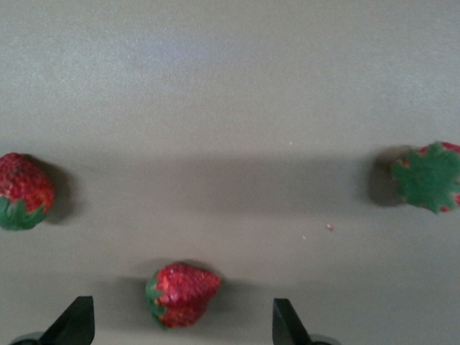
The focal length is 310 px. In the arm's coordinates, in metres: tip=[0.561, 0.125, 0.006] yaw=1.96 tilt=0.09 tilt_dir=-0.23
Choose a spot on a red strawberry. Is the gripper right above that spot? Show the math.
Red strawberry: at (426, 176)
Spot straight below the gripper: (186, 305)
Gap right in the picture ≈ 0.111 m
Gap up in the picture ≈ 0.070 m
Picture right, in the arm's axes = (cos(yaw), sin(yaw)) = (cos(1.96), sin(1.96)) = (-0.379, 0.925)
Picture up, in the arm's axes = (-sin(yaw), cos(yaw)) = (-0.925, -0.379)
Move = gap right × picture right + gap up × picture up = 0.111 × (-0.379, 0.925) + 0.070 × (-0.925, -0.379) = (-0.107, 0.076) m
Goal = tip + move = (0.561, 0.125) + (-0.107, 0.076) = (0.454, 0.201) m
Length of the move = √((-0.107)² + 0.076²) = 0.131 m
Lined up (within 0.02 m)? 0.131 ≥ 0.02, so no
